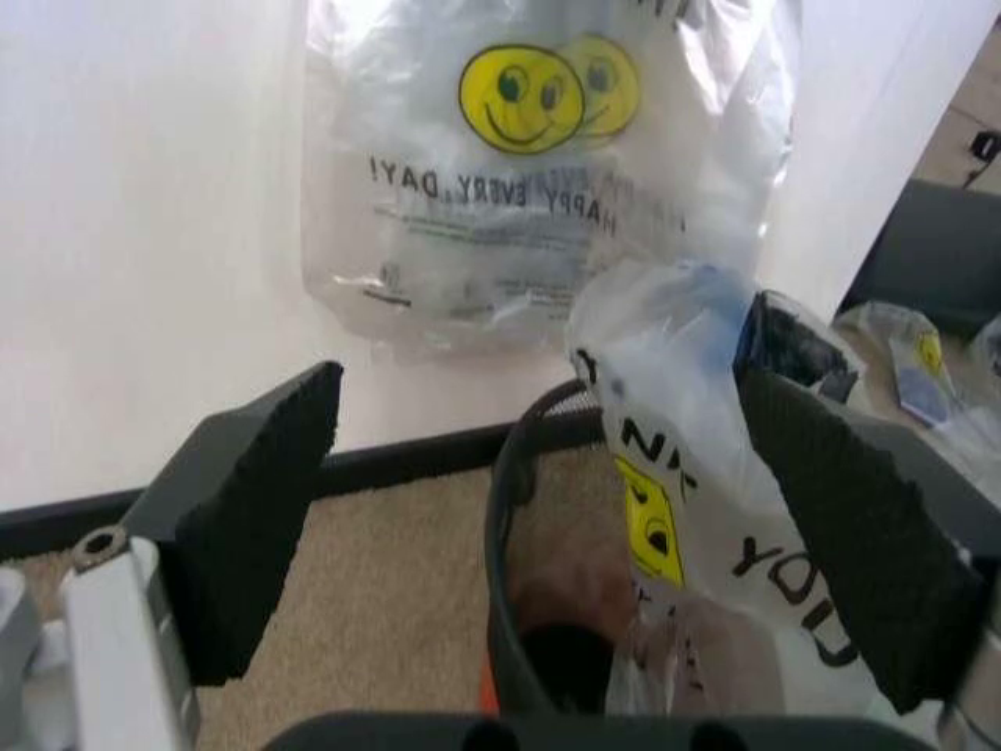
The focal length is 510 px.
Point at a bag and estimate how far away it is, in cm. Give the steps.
Location: (498, 149)
Endpoints: (304, 174), (781, 174)
Apparent size = 781 - 304 = 477 px
Physical size ≈ 33.9 cm
Depth = focal length × physical size / apparent size = 510 × 33.9 / 477 = 36.2 cm
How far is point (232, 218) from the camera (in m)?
0.403
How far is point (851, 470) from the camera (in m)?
0.092
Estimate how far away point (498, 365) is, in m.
0.572
